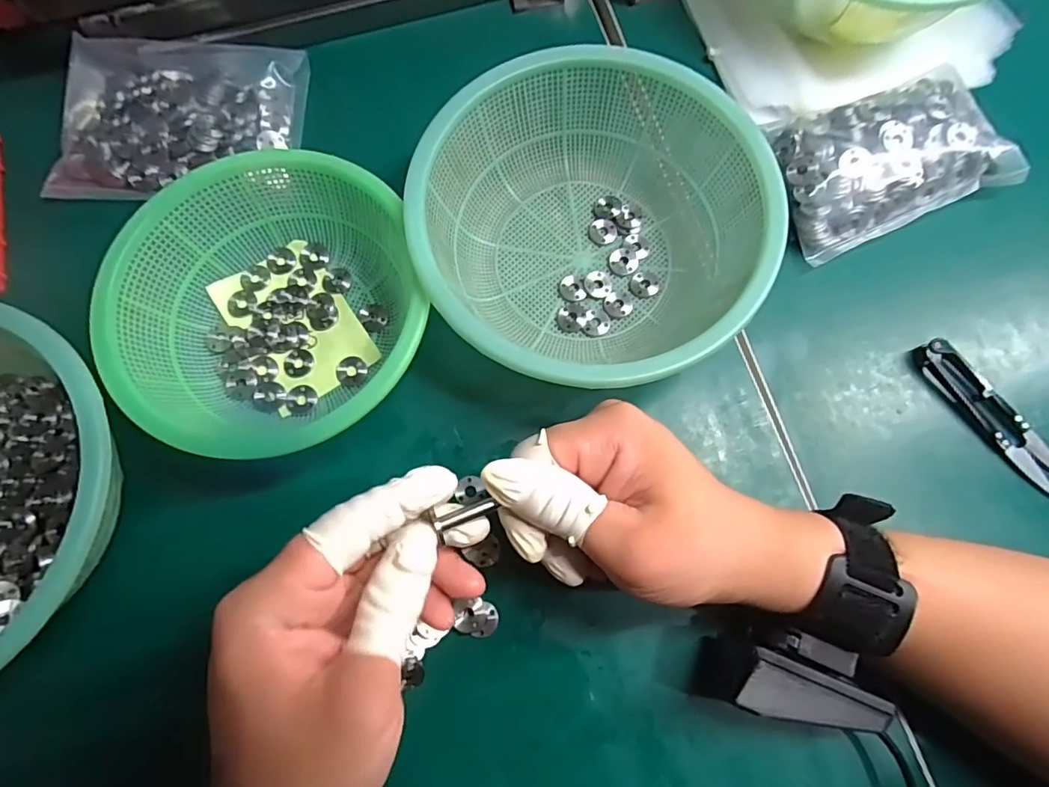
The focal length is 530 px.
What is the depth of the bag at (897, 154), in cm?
32.9
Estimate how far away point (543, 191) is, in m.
0.262
